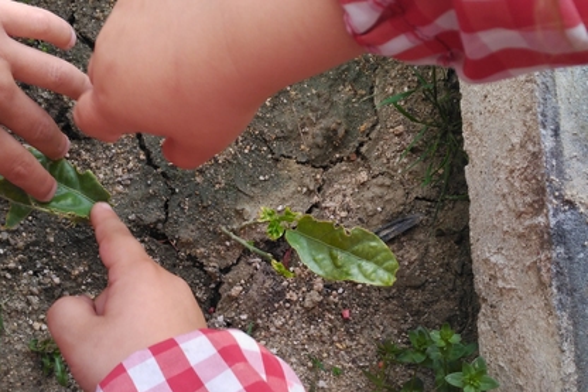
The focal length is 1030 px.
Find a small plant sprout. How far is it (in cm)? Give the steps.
Location: (327, 248)
Opposite edges: (222, 228), (396, 269)
Apparent span = √((396 − 222)² + (269 − 228)²) = 179 px
Real span ≈ 11.8 cm
Depth = focal length × real span / apparent span = 1030 × 11.8 / 179 = 67.9 cm
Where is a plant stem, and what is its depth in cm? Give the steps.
Location: (248, 245)
Opposite edges: (221, 228), (273, 259)
Apparent span = √((273 − 221)² + (259 − 228)²) = 61 px
Real span ≈ 4.2 cm
Depth = focal length × real span / apparent span = 1030 × 4.2 / 61 = 70.9 cm
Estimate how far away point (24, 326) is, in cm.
67.9
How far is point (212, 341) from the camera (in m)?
0.574
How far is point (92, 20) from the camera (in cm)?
72.1
